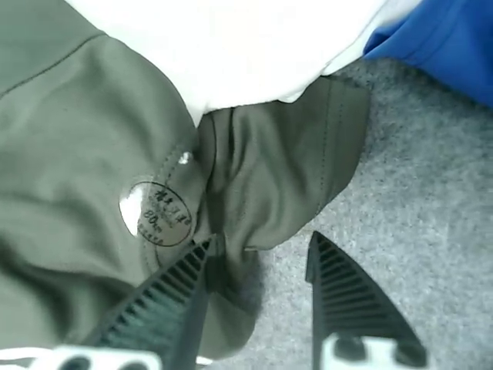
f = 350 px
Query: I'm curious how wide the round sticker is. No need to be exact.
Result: 0.03 meters
